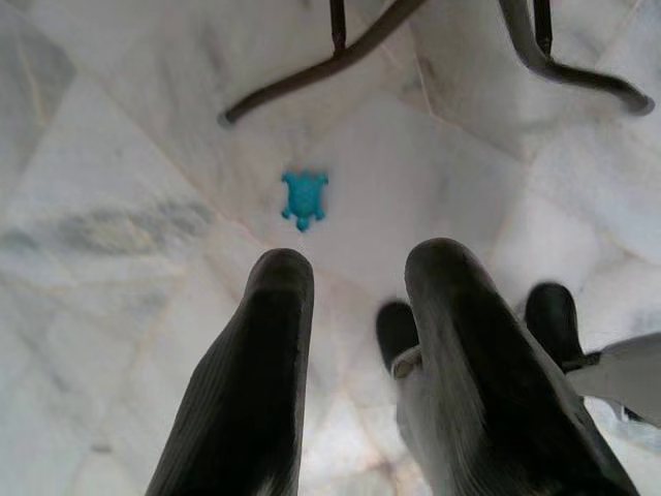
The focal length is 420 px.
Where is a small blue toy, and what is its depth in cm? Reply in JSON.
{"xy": [305, 196], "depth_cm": 64.1}
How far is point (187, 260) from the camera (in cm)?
66.6
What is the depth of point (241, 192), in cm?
66.0
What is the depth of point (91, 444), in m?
0.677
